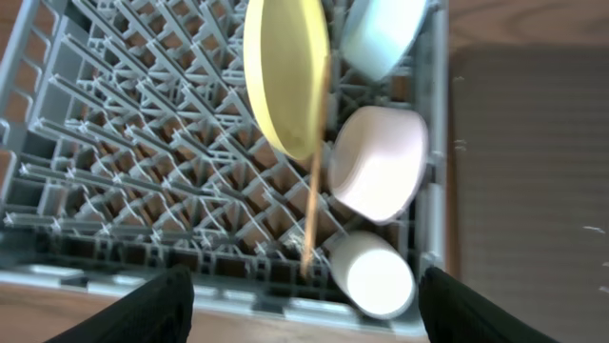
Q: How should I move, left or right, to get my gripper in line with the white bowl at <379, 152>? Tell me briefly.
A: Hmm, right.
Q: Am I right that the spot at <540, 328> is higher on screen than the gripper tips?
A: No.
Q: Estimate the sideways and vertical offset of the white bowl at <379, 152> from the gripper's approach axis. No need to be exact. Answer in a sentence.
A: It's 63 millimeters to the right and 32 millimeters down in the gripper's frame.
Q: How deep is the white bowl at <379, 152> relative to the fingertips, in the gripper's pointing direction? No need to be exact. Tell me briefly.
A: About 180 millimeters, forward only.
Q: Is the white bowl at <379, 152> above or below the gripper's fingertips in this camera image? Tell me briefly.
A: The white bowl at <379, 152> appears above the gripper's fingertips in the camera image.
